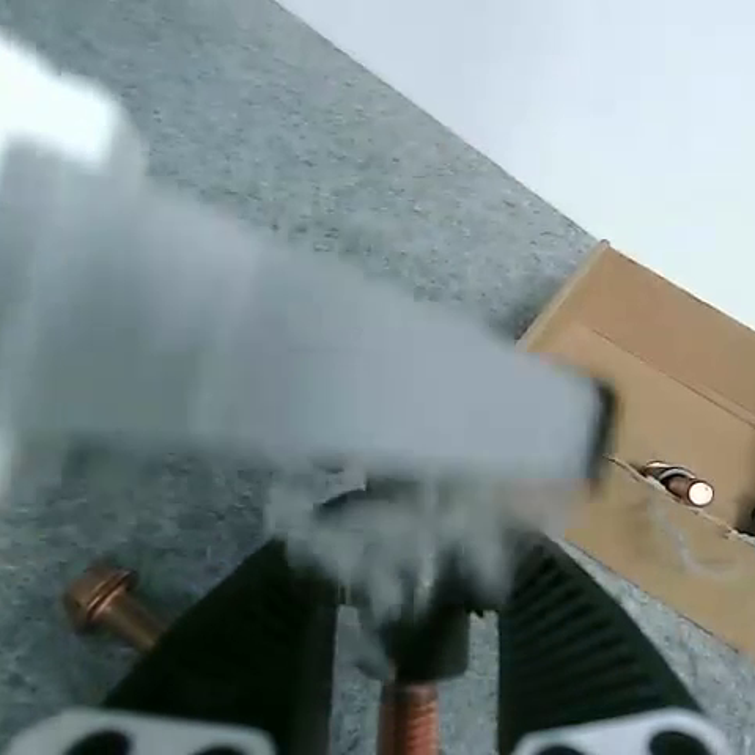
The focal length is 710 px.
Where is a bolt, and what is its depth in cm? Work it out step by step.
Location: (98, 598)
Edges: (67, 589), (154, 616)
Span in pixels = √((154 − 67)² + (616 − 589)²) = 91 px
Real span ≈ 2.3 cm
Distance from the camera = focal length × real span ÷ span in pixels = 710 × 2.3 ÷ 91 = 17.9 cm
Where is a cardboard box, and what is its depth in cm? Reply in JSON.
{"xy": [716, 401], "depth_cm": 38.5}
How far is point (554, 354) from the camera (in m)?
0.365
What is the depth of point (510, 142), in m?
0.515
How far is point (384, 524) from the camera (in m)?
0.102
